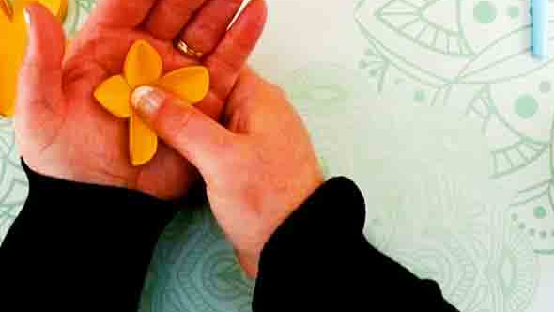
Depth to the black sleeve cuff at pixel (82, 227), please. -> ~66.7 centimetres.
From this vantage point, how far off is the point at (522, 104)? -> ~71.1 centimetres.
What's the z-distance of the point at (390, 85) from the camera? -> ~71.3 centimetres.
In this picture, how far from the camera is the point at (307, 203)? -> ~65.6 centimetres.
